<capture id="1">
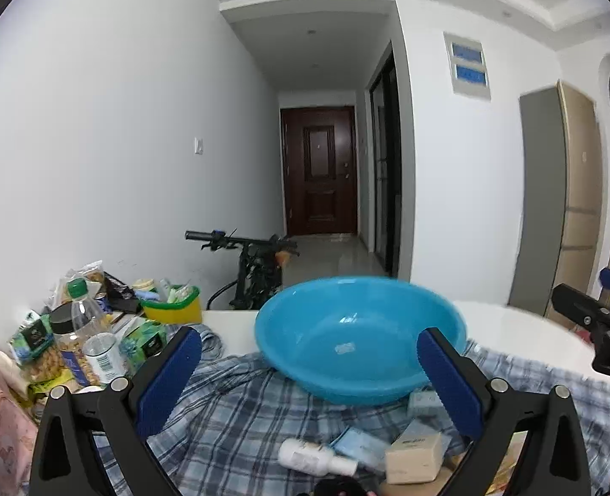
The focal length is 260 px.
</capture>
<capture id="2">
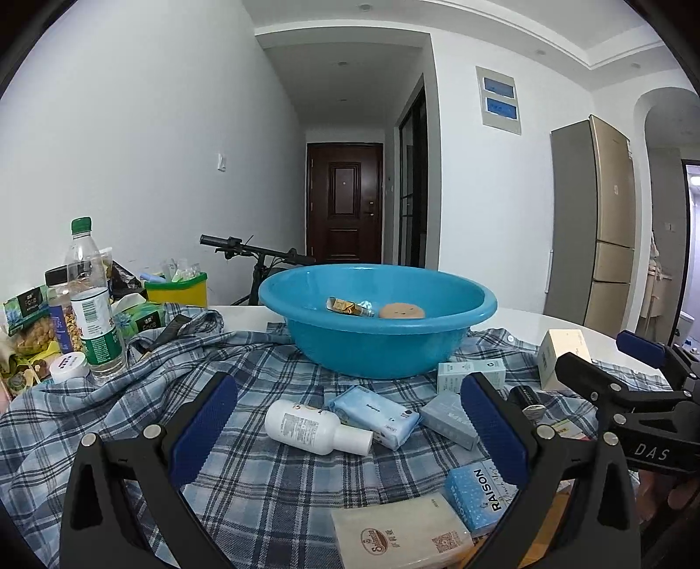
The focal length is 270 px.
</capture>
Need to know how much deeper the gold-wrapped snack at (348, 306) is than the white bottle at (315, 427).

0.24 m

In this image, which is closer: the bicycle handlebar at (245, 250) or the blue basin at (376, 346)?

the blue basin

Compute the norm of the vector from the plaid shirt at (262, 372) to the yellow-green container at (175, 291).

0.28 m

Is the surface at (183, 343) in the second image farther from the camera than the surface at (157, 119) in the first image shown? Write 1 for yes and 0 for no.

0

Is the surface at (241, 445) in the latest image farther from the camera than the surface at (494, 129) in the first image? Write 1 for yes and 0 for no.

0

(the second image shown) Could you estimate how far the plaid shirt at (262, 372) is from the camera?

0.32 m

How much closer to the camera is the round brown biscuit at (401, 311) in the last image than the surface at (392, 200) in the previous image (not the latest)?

2.06 m

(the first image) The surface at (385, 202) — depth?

2.71 m

